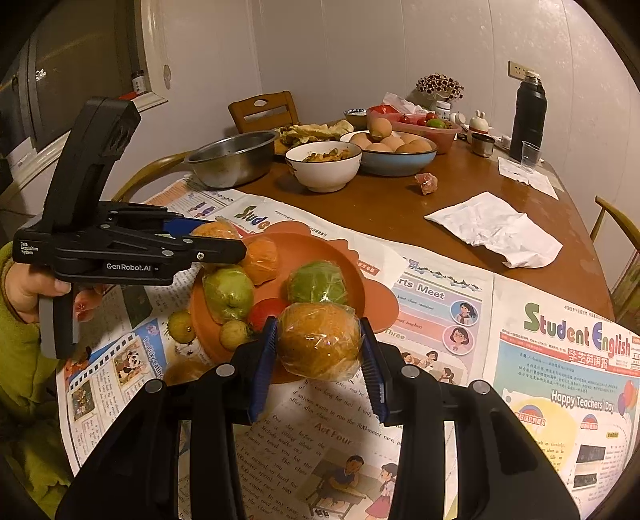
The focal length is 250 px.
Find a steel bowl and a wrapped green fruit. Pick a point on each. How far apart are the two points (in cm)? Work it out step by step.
Steel bowl: at (232, 158), depth: about 35.3 cm
Wrapped green fruit: at (318, 282), depth: about 16.3 cm
Difference in the image plane: about 22.8 cm
Depth difference = 35.3 - 16.3 = 19.0 cm
Distance = sqrt(difference in the image plane^2 + depth difference^2) = sqrt(22.8^2 + 19.0^2) = 29.7 cm
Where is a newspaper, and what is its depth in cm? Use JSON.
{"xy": [440, 360], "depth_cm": 15.2}
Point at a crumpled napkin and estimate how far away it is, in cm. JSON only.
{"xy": [496, 228], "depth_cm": 25.4}
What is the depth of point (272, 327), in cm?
10.9
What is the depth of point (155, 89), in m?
0.695
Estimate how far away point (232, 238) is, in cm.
18.7
